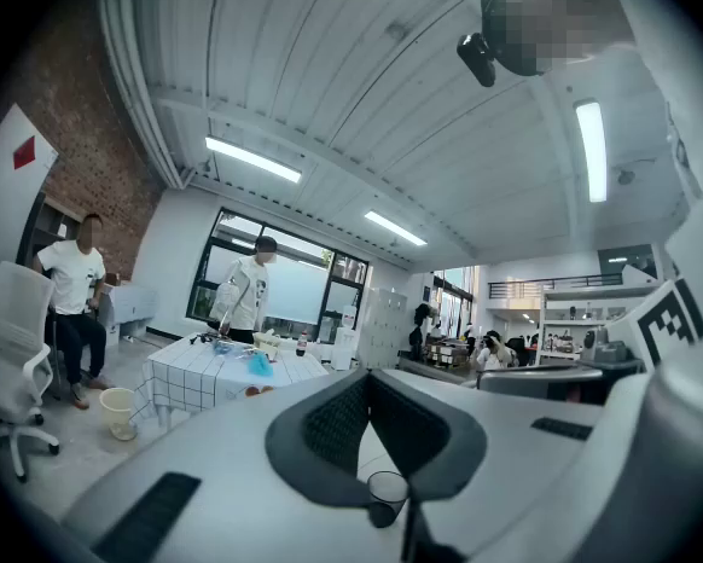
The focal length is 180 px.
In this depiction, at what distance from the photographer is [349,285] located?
4.357 metres

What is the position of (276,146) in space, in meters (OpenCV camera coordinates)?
(-0.939, -1.638, 1.871)

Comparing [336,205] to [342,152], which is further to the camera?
[336,205]

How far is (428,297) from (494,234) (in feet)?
8.567

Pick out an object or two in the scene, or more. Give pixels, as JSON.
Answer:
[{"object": "bin", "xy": [387, 489]}]

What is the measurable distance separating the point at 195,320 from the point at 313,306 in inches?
90.51

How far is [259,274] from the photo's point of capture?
5.284 ft

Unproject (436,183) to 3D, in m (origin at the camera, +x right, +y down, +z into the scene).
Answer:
(1.031, -1.218, 1.954)

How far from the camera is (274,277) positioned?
3581 millimetres

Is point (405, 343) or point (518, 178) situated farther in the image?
point (405, 343)

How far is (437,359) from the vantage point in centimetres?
385.3

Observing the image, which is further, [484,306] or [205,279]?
[484,306]

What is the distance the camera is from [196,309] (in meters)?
2.789

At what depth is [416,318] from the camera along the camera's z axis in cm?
473.5

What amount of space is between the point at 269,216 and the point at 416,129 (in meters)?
3.012

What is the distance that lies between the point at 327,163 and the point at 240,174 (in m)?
1.684

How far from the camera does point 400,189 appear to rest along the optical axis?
7.354ft

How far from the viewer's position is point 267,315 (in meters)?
3.455
